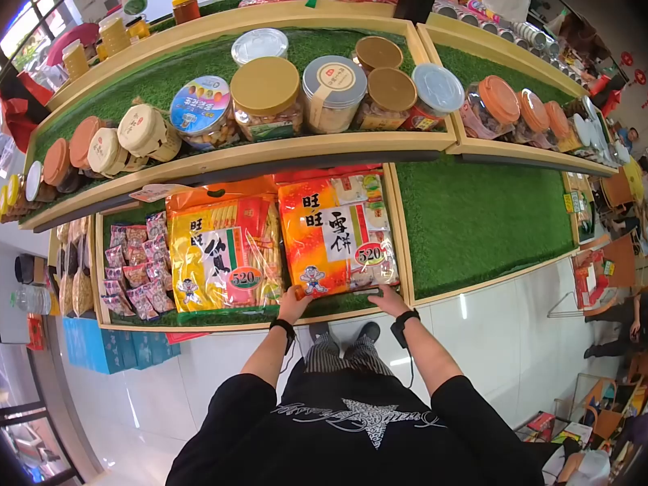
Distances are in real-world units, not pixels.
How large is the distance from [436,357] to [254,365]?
318 mm

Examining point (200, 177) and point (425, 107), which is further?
point (200, 177)

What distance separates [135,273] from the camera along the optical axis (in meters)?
0.66

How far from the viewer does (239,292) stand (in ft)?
2.27

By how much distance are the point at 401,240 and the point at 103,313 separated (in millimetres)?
1151

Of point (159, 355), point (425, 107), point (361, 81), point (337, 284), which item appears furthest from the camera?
point (159, 355)

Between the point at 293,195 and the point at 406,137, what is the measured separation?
0.41 metres

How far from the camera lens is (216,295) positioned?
2.270ft

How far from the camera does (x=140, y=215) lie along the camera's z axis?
2.347 feet

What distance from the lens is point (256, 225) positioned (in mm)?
718

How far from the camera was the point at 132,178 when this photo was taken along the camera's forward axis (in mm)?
333

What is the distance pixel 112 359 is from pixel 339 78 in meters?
1.22

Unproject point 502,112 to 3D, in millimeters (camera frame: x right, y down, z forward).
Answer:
(315, -227, 307)

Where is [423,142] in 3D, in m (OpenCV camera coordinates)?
(0.174, -0.176, 0.385)

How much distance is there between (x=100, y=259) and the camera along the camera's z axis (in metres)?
0.69

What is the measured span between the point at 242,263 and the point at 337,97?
0.56 metres

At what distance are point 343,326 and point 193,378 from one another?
967 millimetres

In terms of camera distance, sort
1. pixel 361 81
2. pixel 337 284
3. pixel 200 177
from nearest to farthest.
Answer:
pixel 361 81, pixel 200 177, pixel 337 284

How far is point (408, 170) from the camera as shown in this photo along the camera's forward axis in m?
0.80

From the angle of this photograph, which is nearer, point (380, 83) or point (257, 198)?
point (380, 83)

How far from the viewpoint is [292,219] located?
2.338ft

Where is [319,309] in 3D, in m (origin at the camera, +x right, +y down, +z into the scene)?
(-0.013, 0.205, 0.751)
